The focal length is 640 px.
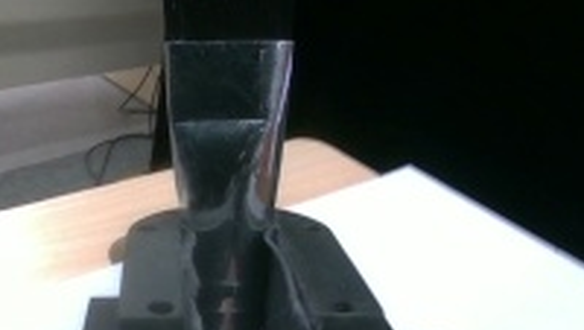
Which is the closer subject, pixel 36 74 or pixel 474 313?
pixel 474 313

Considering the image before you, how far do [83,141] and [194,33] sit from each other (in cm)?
199.4

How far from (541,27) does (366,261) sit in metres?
0.537

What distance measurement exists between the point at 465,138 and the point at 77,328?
0.734 m

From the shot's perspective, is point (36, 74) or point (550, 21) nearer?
point (550, 21)

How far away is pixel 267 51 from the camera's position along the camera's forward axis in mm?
79

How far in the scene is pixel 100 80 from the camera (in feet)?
6.490

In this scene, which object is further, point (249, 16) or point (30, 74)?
point (30, 74)

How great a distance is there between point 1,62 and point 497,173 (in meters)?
1.099

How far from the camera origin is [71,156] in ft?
6.153

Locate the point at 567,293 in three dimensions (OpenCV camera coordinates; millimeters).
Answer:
(170, 83, 434)

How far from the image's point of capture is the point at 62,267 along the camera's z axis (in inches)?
14.04

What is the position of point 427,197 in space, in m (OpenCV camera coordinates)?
(0.098, 0.025, 0.504)

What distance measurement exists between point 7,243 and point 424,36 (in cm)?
73.0

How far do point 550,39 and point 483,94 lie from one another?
0.347 feet

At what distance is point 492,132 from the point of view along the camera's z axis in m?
0.903

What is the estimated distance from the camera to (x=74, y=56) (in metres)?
1.567

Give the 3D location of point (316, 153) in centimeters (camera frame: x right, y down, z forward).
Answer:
(1.9, -0.9, 57.8)

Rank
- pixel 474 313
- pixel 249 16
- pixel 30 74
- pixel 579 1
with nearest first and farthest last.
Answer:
pixel 249 16, pixel 474 313, pixel 579 1, pixel 30 74

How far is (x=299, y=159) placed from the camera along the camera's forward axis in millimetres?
558

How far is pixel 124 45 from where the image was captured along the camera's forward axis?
1.677 metres

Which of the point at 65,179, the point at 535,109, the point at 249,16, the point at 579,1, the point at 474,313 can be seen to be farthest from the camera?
the point at 65,179

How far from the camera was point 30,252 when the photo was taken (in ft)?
1.177
